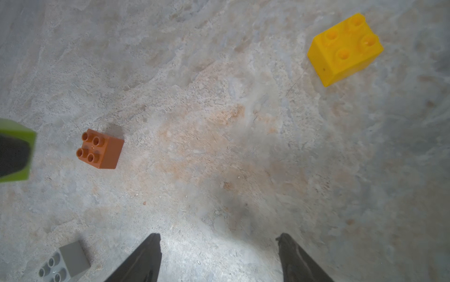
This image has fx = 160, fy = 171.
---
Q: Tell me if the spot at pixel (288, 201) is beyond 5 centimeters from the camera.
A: yes
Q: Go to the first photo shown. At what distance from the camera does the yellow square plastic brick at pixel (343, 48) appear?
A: 11.6 centimeters
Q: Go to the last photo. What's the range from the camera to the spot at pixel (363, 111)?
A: 12.8 centimeters
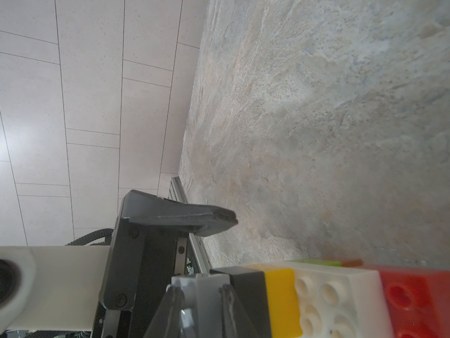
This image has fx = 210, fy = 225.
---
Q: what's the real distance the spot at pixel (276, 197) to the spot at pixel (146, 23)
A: 50.2 centimeters
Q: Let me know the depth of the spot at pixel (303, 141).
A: 19.8 centimeters
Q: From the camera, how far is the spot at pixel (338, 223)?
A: 16.3 centimeters
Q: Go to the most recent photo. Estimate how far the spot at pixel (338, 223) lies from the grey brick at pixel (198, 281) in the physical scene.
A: 11.5 centimeters
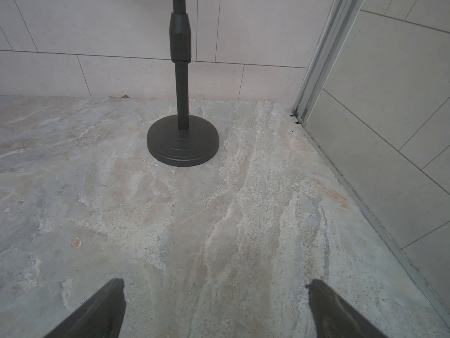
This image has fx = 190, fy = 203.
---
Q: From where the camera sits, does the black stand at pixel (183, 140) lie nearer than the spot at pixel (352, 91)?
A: yes
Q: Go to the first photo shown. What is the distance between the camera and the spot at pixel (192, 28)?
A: 17.7 centimeters
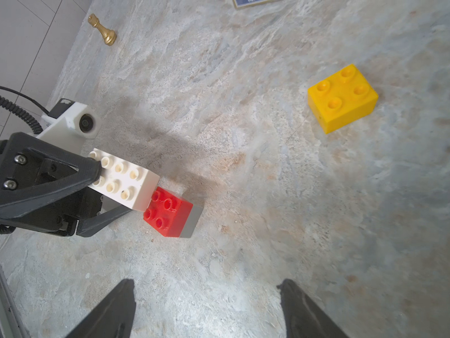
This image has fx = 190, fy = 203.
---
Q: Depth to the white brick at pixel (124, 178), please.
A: 14.7 centimeters
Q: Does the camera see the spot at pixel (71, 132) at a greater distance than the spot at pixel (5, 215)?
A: yes
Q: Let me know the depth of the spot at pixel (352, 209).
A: 14.1 centimeters
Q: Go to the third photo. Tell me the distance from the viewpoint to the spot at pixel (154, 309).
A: 15.1 centimeters
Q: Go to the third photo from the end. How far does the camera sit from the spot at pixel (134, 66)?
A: 50.9 centimeters
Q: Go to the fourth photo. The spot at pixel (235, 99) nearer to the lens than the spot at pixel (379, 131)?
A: no
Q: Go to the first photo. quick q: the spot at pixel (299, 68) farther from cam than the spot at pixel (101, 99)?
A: no
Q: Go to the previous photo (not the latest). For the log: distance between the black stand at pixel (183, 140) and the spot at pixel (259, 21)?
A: 25.6 centimeters
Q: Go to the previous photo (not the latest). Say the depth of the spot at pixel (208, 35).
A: 35.6 centimeters
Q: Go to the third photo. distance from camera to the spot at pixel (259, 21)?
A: 36.5 centimeters
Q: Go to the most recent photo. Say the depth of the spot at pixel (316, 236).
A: 14.5 centimeters
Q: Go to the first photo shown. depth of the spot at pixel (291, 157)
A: 13.3 centimeters
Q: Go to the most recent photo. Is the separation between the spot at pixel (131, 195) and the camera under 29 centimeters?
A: yes
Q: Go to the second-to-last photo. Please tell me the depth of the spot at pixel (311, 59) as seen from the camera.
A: 41.5 centimeters
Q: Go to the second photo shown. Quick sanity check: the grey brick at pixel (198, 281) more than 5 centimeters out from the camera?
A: yes
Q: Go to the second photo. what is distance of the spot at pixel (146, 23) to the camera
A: 48.7 centimeters
